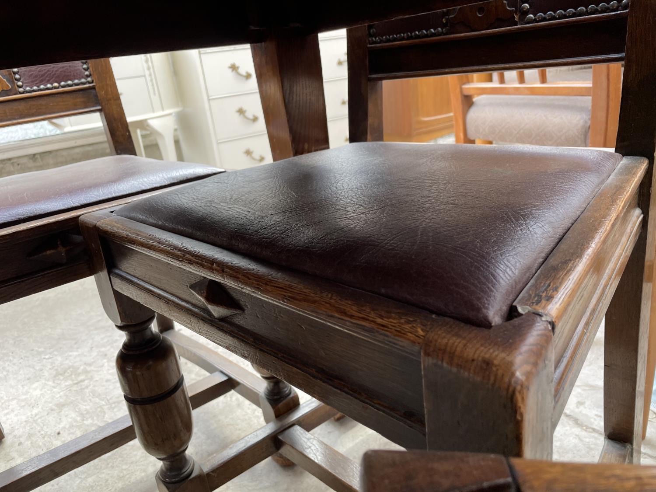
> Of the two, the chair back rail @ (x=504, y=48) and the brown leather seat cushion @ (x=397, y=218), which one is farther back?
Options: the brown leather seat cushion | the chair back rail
the chair back rail
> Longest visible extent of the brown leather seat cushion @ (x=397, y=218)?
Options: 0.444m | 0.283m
0.444m
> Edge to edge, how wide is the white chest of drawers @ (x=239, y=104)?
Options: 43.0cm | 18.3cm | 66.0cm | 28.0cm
43.0cm
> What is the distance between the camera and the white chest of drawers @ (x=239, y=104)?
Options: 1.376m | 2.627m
2.627m
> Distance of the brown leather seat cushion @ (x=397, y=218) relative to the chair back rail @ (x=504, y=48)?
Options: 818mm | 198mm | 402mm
402mm
